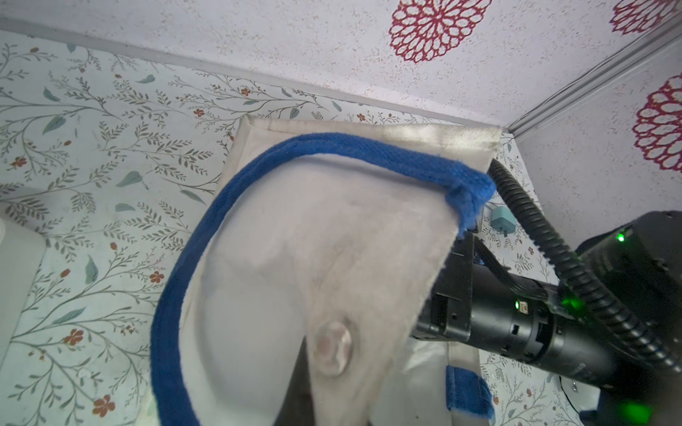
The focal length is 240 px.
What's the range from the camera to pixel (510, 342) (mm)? 144 mm
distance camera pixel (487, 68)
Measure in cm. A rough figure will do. 53 cm
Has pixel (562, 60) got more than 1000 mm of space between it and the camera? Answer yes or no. no
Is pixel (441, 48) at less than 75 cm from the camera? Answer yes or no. yes
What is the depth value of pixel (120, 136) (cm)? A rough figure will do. 34 cm
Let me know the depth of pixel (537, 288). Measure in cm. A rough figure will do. 16 cm
